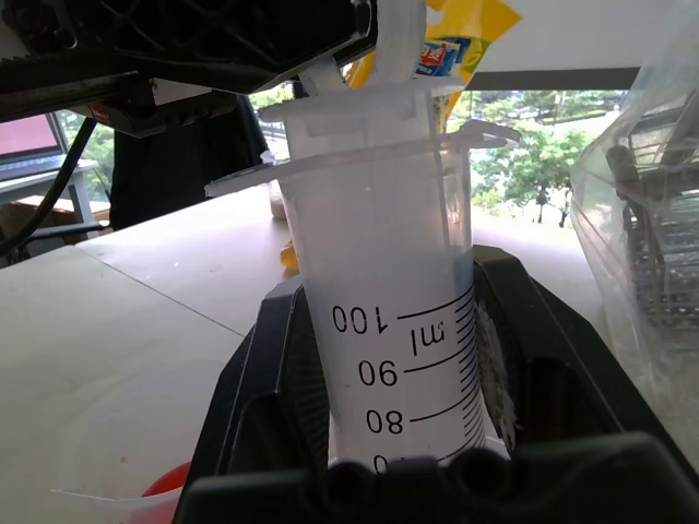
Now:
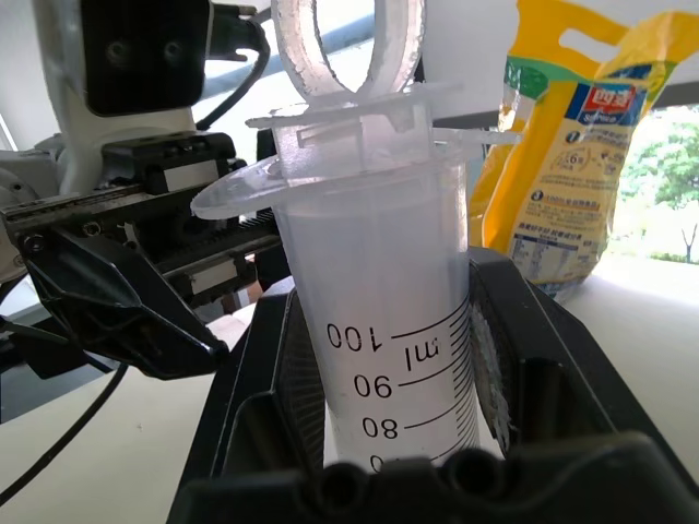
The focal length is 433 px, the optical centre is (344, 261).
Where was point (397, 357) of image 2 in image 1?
moved
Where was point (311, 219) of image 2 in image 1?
moved
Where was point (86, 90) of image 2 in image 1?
out of view
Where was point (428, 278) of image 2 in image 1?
moved
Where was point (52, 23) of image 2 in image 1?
out of view
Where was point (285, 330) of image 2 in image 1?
on the gripper
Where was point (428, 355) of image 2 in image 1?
moved
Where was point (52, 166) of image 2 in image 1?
out of view
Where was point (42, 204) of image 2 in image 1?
out of view
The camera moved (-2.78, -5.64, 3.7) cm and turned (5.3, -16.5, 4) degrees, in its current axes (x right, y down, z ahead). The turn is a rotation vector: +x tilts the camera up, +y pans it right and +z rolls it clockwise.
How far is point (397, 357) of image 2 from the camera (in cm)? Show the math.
Match in image 1: it moved, so can't triangulate
Estimated depth ≈ 7.5 cm
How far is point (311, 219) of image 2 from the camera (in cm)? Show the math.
Match in image 1: it moved, so can't triangulate
Estimated depth ≈ 7.1 cm
